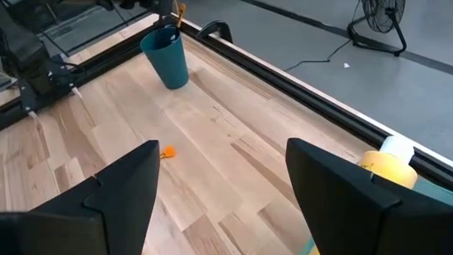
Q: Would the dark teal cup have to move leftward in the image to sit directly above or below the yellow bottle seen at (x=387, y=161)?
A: no
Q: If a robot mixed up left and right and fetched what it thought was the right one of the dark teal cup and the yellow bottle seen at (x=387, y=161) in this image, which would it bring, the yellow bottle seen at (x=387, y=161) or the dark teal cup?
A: the dark teal cup
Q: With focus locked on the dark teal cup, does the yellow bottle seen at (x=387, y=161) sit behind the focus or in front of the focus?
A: in front of the focus
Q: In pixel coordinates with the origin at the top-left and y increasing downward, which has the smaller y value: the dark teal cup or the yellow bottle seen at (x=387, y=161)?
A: the dark teal cup
